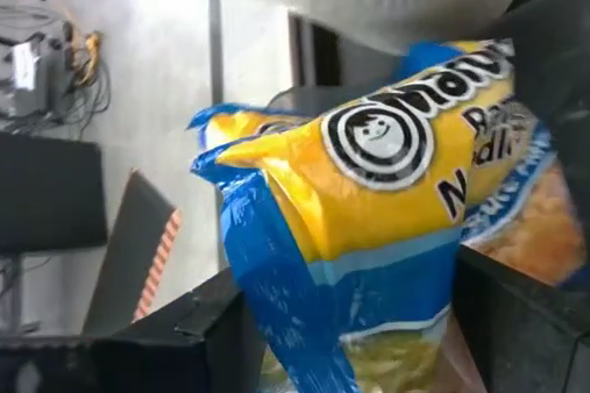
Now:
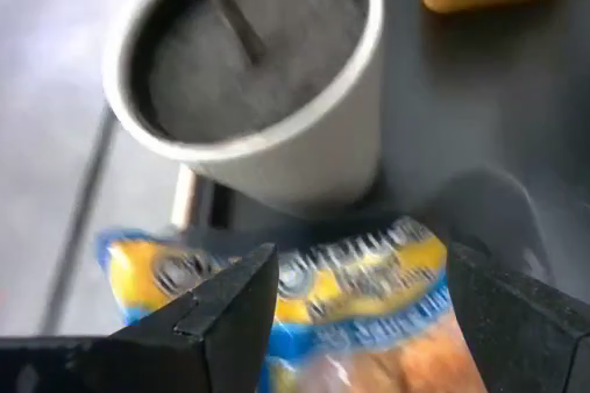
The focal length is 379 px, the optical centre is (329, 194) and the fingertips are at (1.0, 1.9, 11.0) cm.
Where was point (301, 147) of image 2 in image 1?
out of view
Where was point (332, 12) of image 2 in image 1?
out of view
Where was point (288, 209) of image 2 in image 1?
[404, 41]
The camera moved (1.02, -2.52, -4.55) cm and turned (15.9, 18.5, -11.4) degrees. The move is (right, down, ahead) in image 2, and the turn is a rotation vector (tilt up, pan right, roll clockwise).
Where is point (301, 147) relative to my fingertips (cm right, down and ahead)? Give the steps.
In image 1: out of view, so can't triangulate
Depth by eye ~ 14.9 cm
Right of the camera = (x - centre x) * depth / focal length = (301 - 329) * 14.9 / 379 = -1.1 cm
Down from the camera = (y - centre y) * depth / focal length = (147 - 194) * 14.9 / 379 = -1.8 cm
Offset = (right, down, depth) - fingertips = (-1.1, -1.8, 14.9) - (1.0, 1.9, 11.0) = (-2.1, -3.7, 3.9) cm
Between the fingers? no
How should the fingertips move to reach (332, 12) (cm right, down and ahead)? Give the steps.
In image 1: out of view, so can't triangulate
Depth by eye ~ 17.7 cm
Right of the camera = (x - centre x) * depth / focal length = (332 - 329) * 17.7 / 379 = 0.1 cm
Down from the camera = (y - centre y) * depth / focal length = (12 - 194) * 17.7 / 379 = -8.5 cm
Offset = (right, down, depth) - fingertips = (0.1, -8.5, 17.7) - (1.0, 1.9, 11.0) = (-0.9, -10.4, 6.7) cm
Between the fingers? no
